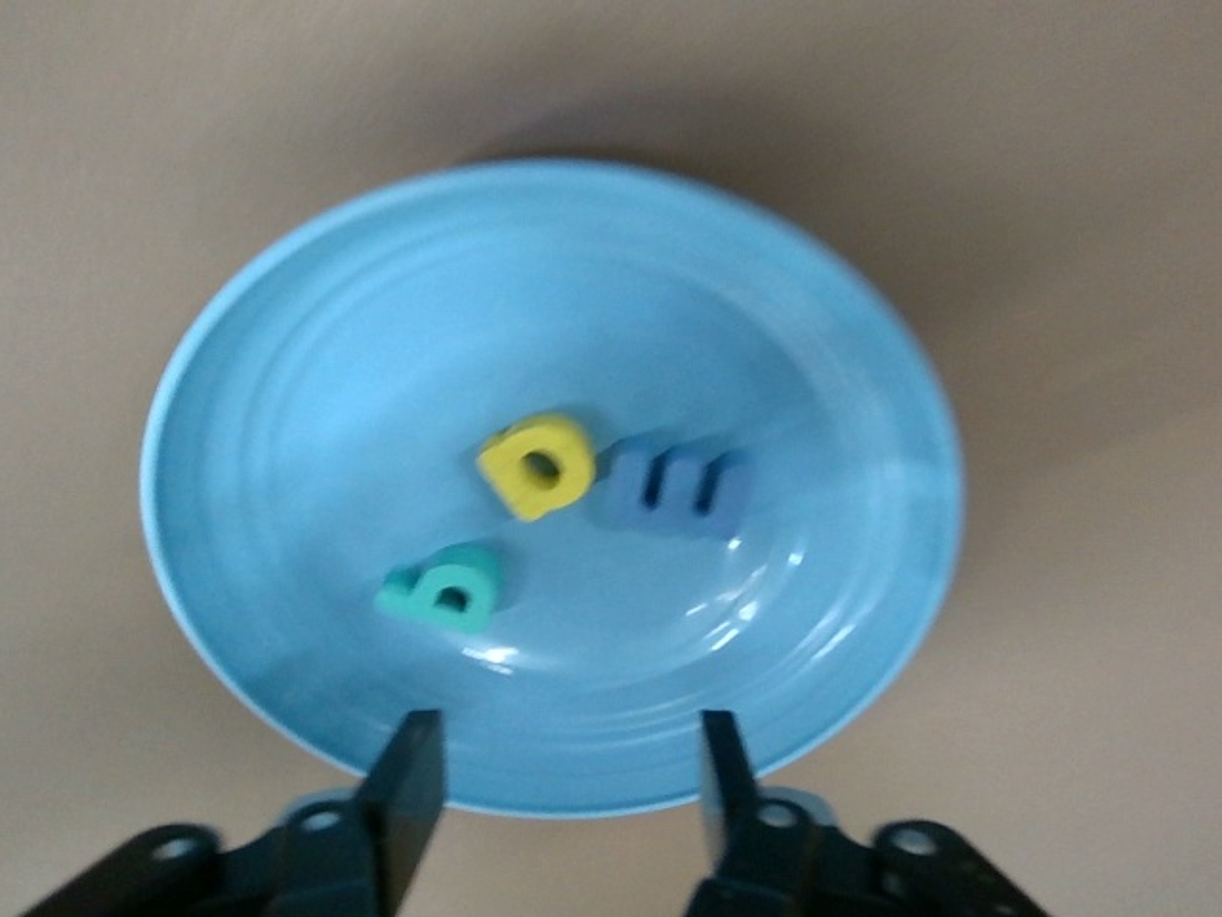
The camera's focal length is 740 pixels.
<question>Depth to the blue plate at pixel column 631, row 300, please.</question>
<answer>167 mm.</answer>
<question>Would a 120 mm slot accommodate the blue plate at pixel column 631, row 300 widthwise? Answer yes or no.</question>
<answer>No.</answer>
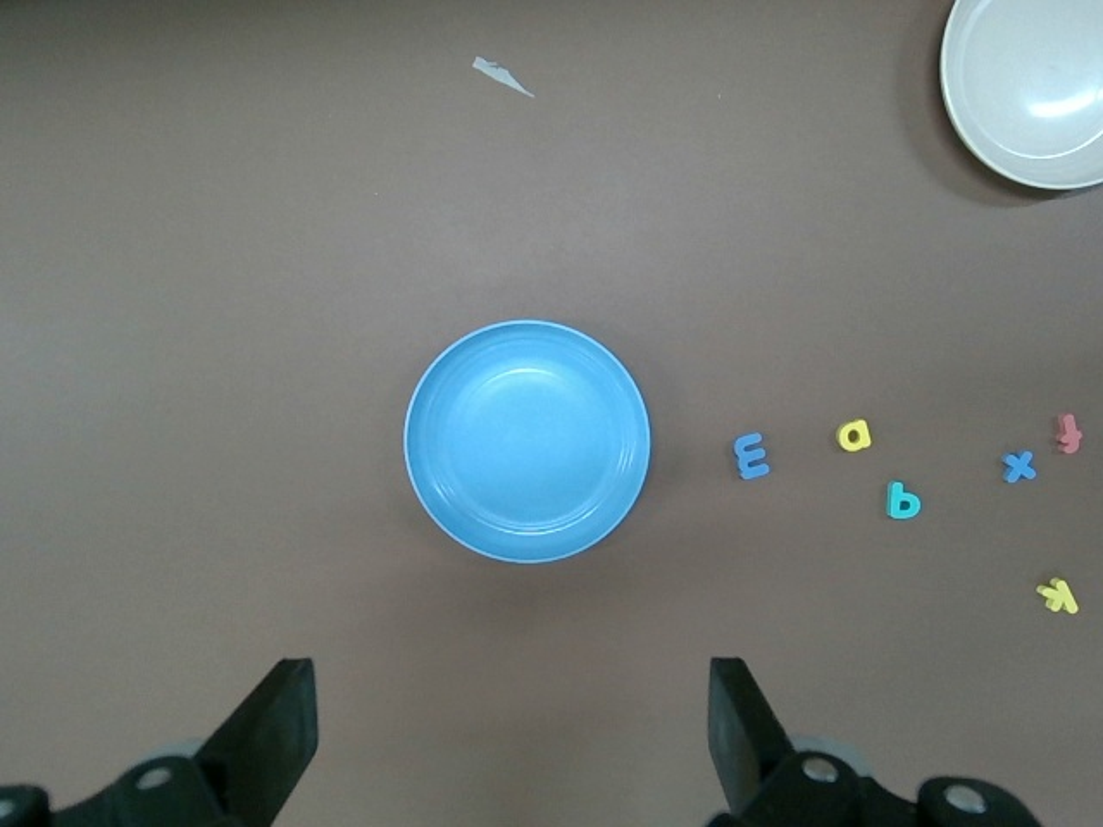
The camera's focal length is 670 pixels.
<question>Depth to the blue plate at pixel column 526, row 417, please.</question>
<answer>552 mm.</answer>
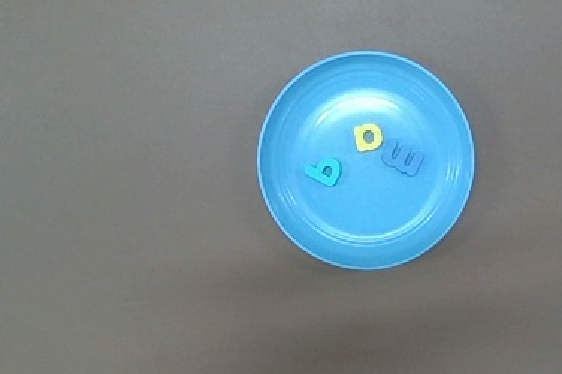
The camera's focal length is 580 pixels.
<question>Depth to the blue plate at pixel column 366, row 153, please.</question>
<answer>543 mm.</answer>
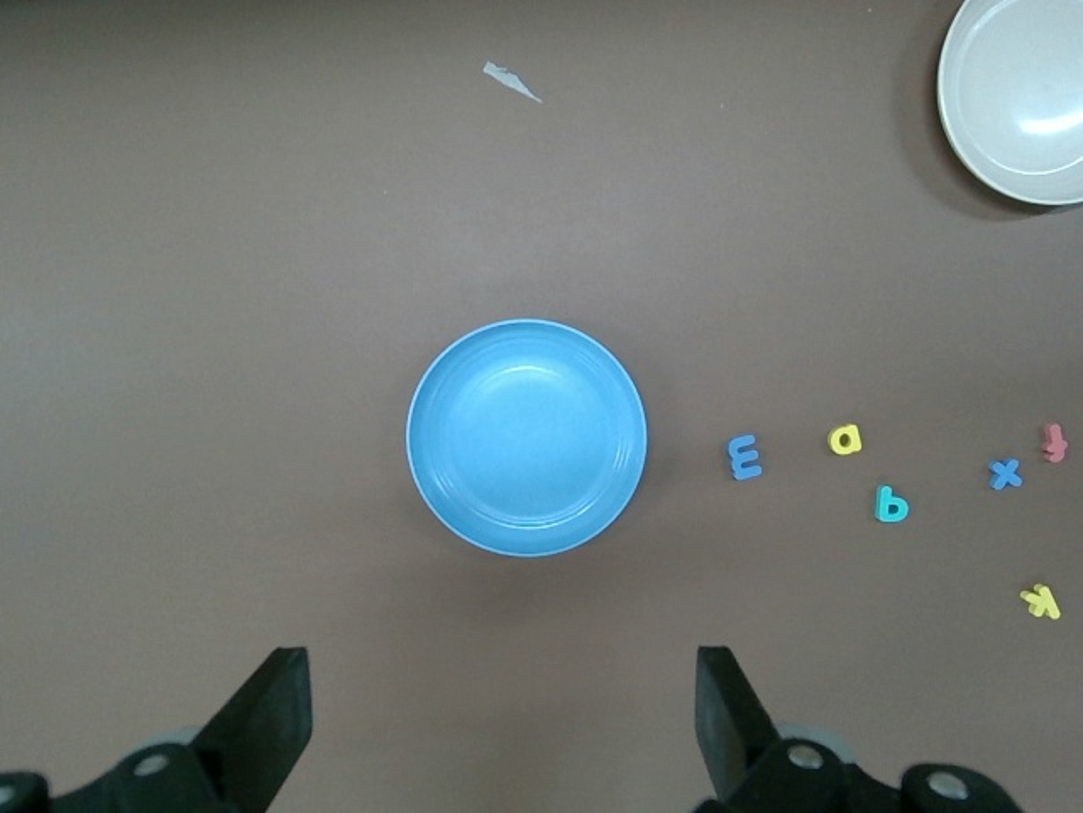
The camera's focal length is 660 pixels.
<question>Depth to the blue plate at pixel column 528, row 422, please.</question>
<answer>556 mm.</answer>
